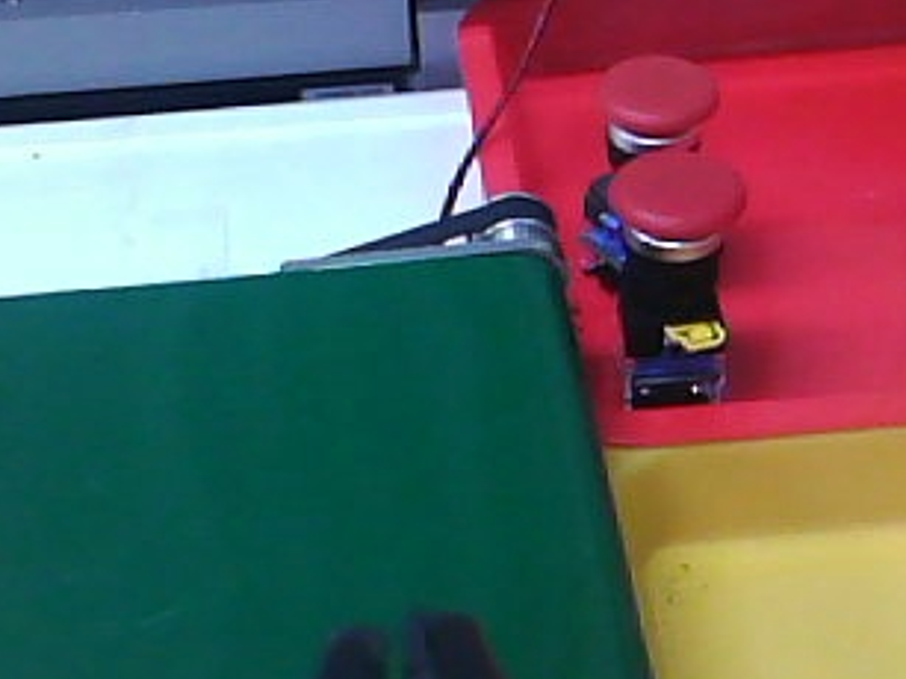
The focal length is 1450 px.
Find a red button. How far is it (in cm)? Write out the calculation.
Position in the image: (659, 95)
Endpoints: (603, 95), (718, 95)
Apparent size = 718 - 603 = 115 px
True size ≈ 3.5 cm
Depth = focal length * true size / apparent size = 1450 * 3.5 / 115 = 44.1 cm
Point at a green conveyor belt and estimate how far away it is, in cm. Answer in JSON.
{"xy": [30, 529], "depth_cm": 34.3}
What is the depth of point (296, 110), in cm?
59.2
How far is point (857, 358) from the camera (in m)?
0.461
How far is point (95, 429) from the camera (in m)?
0.365
